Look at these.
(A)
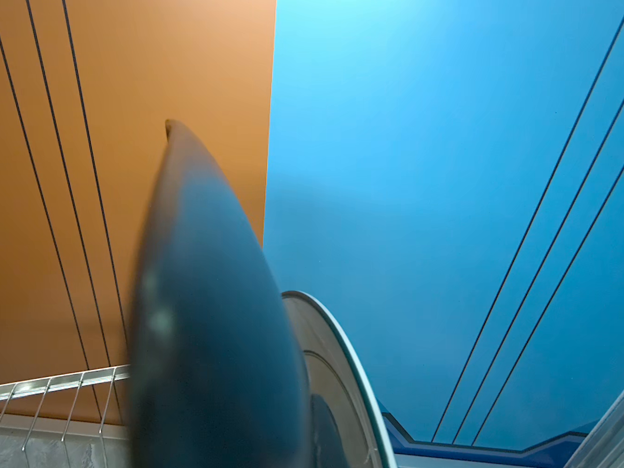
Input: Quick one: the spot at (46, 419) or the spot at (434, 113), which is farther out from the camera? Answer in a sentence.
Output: Between the spot at (434, 113) and the spot at (46, 419), the greater distance from the camera belongs to the spot at (46, 419).
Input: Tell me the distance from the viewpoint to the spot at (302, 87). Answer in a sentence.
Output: The distance from the camera to the spot at (302, 87) is 32.3 cm.
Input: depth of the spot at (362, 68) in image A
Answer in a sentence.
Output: The z-distance from the camera to the spot at (362, 68) in image A is 31.8 cm.
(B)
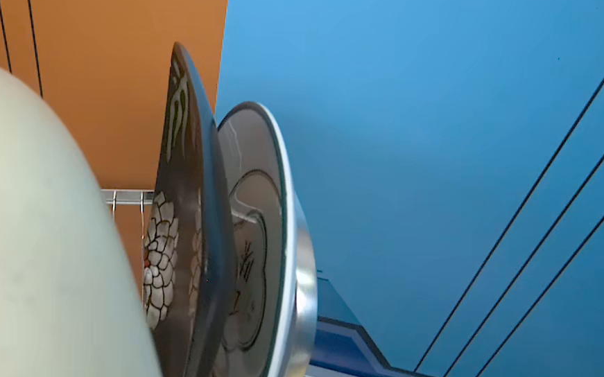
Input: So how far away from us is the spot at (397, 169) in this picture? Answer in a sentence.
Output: From the lens, the spot at (397, 169) is about 54.2 cm away.
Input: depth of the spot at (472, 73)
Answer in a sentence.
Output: From the viewpoint of this photo, the spot at (472, 73) is 48.8 cm away.
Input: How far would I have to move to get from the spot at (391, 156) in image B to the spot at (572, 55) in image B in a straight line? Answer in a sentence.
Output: Between the spot at (391, 156) in image B and the spot at (572, 55) in image B, the distance is 15.2 cm.
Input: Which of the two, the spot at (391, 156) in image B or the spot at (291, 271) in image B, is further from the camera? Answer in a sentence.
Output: When the spot at (391, 156) in image B and the spot at (291, 271) in image B are compared by camera distance, the farther is the spot at (391, 156) in image B.
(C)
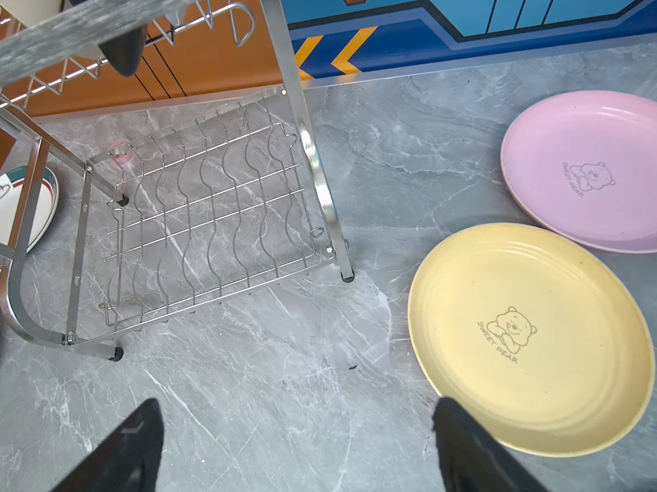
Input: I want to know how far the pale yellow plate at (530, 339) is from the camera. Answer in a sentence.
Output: Relative to the camera, the pale yellow plate at (530, 339) sits at a depth of 34.3 cm.
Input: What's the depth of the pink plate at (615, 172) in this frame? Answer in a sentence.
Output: Seen from the camera, the pink plate at (615, 172) lies at a depth of 39.4 cm.
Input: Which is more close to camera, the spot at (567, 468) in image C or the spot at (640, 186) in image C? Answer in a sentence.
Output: Comparing the spot at (567, 468) in image C and the spot at (640, 186) in image C, the smaller distance from the camera belongs to the spot at (567, 468) in image C.
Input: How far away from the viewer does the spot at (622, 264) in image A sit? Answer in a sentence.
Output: Judging by eye, the spot at (622, 264) in image A is 43.1 cm from the camera.
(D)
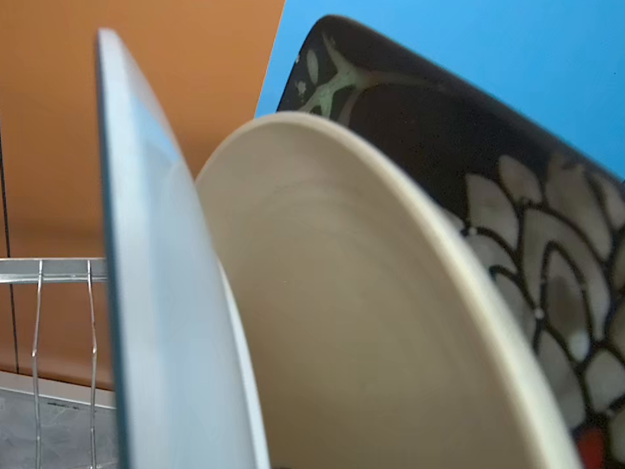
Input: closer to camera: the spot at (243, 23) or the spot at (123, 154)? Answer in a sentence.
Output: The nearer to the camera, of the spot at (243, 23) and the spot at (123, 154), is the spot at (123, 154).
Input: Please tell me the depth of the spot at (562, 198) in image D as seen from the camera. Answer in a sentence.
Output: The distance between the lens and the spot at (562, 198) in image D is 9.1 cm.
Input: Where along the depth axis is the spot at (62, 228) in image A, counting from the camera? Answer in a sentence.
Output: The camera is separated from the spot at (62, 228) in image A by 37.9 cm.
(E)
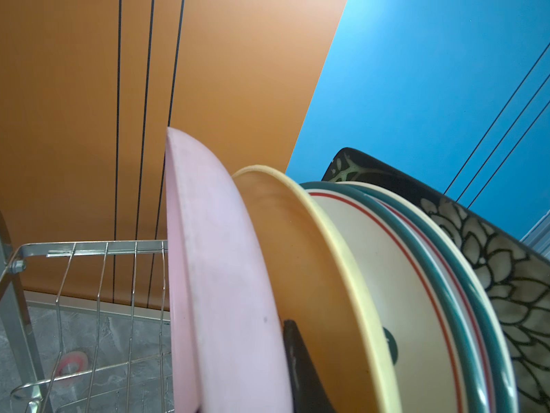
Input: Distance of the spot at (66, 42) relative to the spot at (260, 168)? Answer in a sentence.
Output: The distance from the spot at (260, 168) to the spot at (66, 42) is 36.8 cm.
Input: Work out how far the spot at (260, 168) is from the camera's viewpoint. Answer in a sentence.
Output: The range from the camera to the spot at (260, 168) is 11.2 cm.
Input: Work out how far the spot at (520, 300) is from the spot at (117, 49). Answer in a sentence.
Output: The real-world distance between the spot at (520, 300) and the spot at (117, 49) is approximately 45.0 cm.
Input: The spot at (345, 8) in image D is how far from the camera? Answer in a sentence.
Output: From where the picture was taken, the spot at (345, 8) in image D is about 31.5 cm away.
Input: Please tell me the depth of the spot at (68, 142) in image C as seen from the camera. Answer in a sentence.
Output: The camera sees the spot at (68, 142) in image C at a depth of 56.8 cm.
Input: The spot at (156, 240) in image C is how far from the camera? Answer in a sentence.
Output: The scene depth at the spot at (156, 240) in image C is 45.5 cm.
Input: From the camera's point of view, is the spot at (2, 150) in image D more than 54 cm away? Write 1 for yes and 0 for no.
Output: 0
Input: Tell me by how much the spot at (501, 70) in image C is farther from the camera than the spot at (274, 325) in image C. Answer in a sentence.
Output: Relative to the camera, the spot at (501, 70) in image C is deeper than the spot at (274, 325) in image C by 9.6 cm.
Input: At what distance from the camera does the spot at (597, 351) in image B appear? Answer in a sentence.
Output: Judging by eye, the spot at (597, 351) in image B is 67.3 cm from the camera.
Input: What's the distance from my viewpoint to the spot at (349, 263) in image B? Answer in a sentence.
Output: The spot at (349, 263) in image B has a depth from the camera of 61.2 cm.
